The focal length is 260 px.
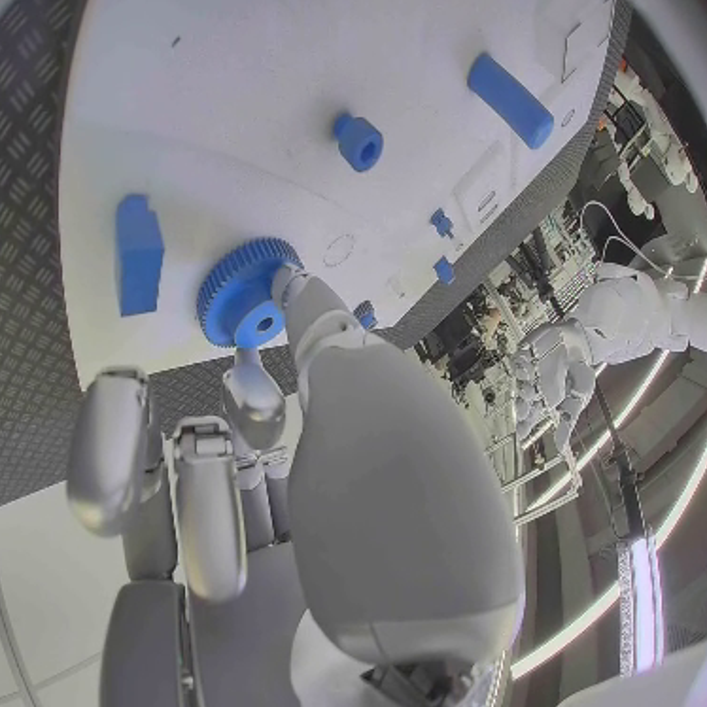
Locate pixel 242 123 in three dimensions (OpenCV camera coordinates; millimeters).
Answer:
(-33, -60, 66)

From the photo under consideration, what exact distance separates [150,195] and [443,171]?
169 millimetres

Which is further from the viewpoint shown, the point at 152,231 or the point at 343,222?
the point at 343,222

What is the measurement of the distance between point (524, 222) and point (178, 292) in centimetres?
57.0

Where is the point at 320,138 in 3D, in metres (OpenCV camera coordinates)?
(-0.011, -0.068, 0.090)

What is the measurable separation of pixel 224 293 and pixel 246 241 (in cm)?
2.2

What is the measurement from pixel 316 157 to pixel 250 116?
1.37 inches

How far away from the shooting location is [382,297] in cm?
27.8

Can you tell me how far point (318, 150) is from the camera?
0.306 ft

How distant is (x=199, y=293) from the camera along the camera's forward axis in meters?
0.10

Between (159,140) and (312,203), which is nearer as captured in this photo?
(159,140)

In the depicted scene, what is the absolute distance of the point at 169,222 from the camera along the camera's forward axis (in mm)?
72

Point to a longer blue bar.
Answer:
(509, 101)

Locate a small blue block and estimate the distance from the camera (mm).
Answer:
(137, 250), 49 mm

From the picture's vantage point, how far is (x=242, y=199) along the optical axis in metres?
0.09

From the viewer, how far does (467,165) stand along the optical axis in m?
0.17

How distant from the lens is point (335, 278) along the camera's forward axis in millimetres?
185

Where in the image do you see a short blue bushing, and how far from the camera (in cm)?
[358, 142], 7.2 cm

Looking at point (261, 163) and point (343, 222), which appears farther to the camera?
point (343, 222)

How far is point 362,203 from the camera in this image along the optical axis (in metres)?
0.14
